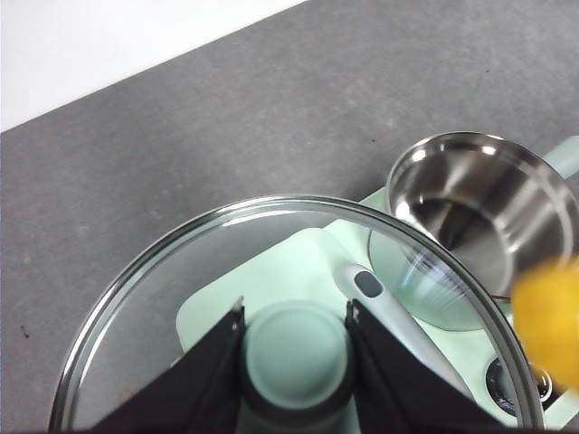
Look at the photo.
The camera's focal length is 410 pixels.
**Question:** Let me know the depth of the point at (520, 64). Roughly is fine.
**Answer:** 62cm.

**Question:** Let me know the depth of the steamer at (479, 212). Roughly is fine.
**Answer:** 40cm.

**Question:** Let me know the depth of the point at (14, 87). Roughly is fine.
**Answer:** 50cm.

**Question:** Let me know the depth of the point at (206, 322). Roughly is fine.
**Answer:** 34cm.

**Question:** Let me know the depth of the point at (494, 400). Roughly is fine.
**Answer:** 34cm.

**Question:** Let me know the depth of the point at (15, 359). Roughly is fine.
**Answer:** 40cm.

